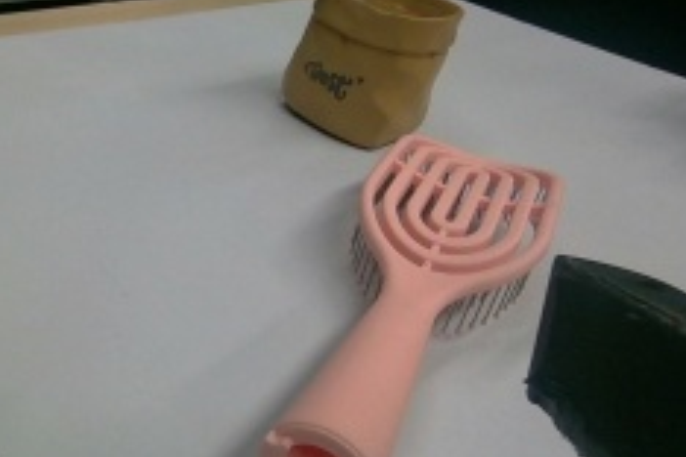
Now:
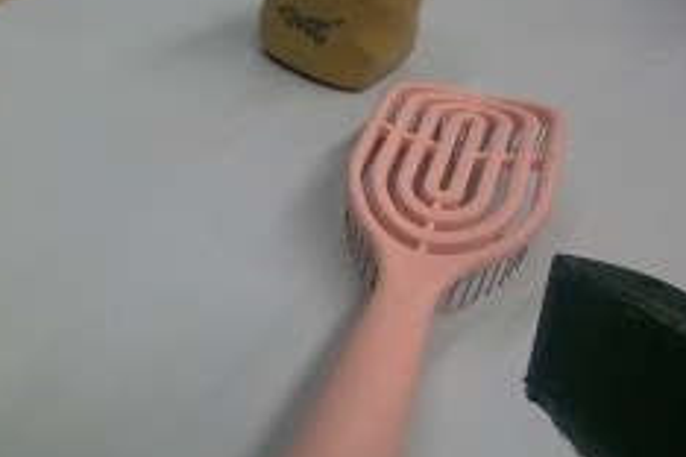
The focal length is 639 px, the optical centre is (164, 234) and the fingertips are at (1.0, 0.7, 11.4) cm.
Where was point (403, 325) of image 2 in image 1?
[407, 323]
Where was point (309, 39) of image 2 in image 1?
[329, 94]
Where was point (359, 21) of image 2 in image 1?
[378, 82]
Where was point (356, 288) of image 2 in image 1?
[357, 302]
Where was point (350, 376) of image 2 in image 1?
[355, 353]
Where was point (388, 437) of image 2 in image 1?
[390, 405]
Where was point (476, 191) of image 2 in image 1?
[479, 226]
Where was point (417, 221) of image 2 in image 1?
[424, 243]
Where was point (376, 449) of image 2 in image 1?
[378, 414]
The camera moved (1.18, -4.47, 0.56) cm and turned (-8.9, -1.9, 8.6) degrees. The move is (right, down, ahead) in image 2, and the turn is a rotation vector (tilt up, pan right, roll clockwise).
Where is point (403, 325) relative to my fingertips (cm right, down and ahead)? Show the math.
In image 1: (407, 323)
Lens distortion: small
With the camera's turn undone = (407, 323) rotated by (8.9, 1.9, -8.6) degrees = (433, 185)
Shift in y = 185 - 325 = -140 px
Pixels from centre = 185 - 234 = -49 px
Depth = (focal length · move down - pixels from centre · move ahead) / shift = (639 · (-4.47) - (-49) · 0.56) / (-140) = (-2856.33 - (-27.44)) / (-140) = -2828.89 / (-140) = 20.2 cm
Right of the camera = (x - centre x) · depth / focal length = (403 - 164) · 20.2 / 639 = 7.6 cm
Down from the camera = (y - centre y) · depth / focal length = (325 - 234) · 20.2 / 639 = 2.9 cm
Offset = (right, down, depth) - fingertips = (7.6, 2.9, 20.2) - (1.0, 0.7, 11.4) = (6.6, 2.2, 8.8) cm
Between the fingers? no
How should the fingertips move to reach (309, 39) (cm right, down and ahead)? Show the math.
In image 1: (329, 94)
Lens distortion: small
With the camera's turn undone = (329, 94) rotated by (8.9, 1.9, -8.6) degrees = (329, -43)
Shift in y = -43 - 39 = -82 px
Pixels from centre = -43 - 234 = -277 px
Depth = (focal length · move down - pixels from centre · move ahead) / shift = (639 · (-4.47) - (-277) · 0.56) / (-82) = (-2856.33 - (-155.12)) / (-82) = -2701.21 / (-82) = 32.9 cm
Right of the camera = (x - centre x) · depth / focal length = (309 - 164) · 32.9 / 639 = 7.5 cm
Down from the camera = (y - centre y) · depth / focal length = (39 - 234) · 32.9 / 639 = -10.0 cm
Offset = (right, down, depth) - fingertips = (7.5, -10.0, 32.9) - (1.0, 0.7, 11.4) = (6.5, -10.7, 21.5) cm
Between the fingers? no
